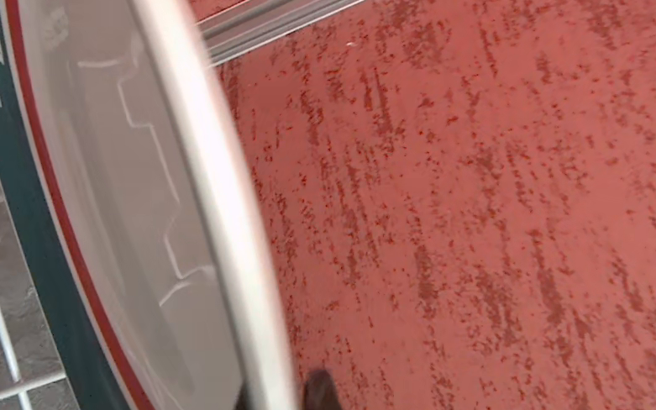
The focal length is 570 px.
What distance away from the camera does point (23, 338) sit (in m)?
0.371

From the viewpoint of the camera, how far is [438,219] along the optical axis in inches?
17.70

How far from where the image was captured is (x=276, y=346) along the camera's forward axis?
0.068 metres

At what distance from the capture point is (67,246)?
188mm

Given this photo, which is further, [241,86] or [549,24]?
[241,86]

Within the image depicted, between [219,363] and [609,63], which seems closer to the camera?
[219,363]

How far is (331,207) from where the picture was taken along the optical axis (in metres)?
0.489

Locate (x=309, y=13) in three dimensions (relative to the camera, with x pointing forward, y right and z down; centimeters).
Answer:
(50.6, -1.8, -16.7)

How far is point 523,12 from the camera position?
43.8cm

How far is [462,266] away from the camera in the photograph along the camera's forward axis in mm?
439

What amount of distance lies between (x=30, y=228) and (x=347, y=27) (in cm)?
36.4

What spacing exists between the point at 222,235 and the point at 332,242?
42.3 centimetres

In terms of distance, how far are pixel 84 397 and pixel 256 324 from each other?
0.160 metres

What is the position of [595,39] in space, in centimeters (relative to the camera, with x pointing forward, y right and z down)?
(41.5, 19.2, -11.4)

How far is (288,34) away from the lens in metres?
0.526

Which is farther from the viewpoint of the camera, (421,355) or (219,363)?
(421,355)

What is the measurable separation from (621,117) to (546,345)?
0.501 feet
